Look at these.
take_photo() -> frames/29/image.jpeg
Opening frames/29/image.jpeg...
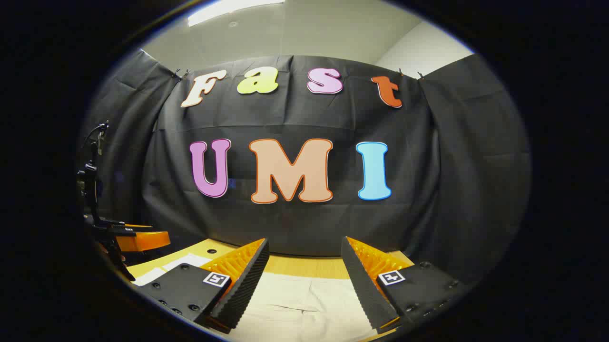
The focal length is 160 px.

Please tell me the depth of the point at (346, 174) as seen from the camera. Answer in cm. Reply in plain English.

Somewhere near 60.8 centimeters.

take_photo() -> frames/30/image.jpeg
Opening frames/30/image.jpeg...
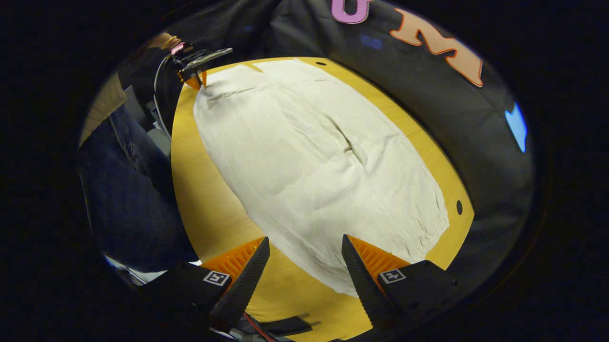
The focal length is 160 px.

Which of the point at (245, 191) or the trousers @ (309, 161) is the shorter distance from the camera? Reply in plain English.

The point at (245, 191) is closer to the camera.

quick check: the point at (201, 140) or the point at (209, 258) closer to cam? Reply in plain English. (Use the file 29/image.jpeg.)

The point at (209, 258).

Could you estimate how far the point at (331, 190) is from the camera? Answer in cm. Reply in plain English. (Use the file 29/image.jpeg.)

The depth is 61.3 centimeters.

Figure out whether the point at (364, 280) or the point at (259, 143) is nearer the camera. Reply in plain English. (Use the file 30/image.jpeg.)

The point at (364, 280), it seems.

